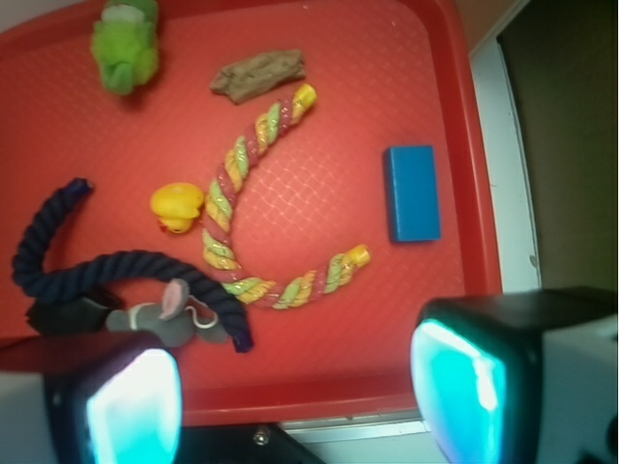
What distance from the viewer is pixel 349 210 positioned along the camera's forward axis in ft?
0.734

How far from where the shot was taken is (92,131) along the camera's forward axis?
0.736 ft

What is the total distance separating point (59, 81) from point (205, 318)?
211mm

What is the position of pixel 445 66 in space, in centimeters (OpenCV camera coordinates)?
(10.8, -12.1, 21.8)

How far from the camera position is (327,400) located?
0.658ft

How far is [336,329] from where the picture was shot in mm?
220

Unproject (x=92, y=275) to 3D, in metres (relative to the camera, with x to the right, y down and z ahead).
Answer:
(-0.125, 0.025, 0.192)

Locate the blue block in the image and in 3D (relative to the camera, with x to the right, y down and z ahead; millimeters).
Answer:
(413, 192), at (78, -29, 208)

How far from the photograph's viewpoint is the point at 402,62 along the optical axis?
22.8 centimetres

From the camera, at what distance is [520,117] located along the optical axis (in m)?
0.229

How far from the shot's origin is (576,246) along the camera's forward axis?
0.636 feet

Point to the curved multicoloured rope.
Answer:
(220,209)

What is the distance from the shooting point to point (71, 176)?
0.732 feet

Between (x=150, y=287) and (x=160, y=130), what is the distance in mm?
112

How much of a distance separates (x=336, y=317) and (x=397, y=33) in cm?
21.3

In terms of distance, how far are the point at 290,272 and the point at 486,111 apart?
7.44 inches
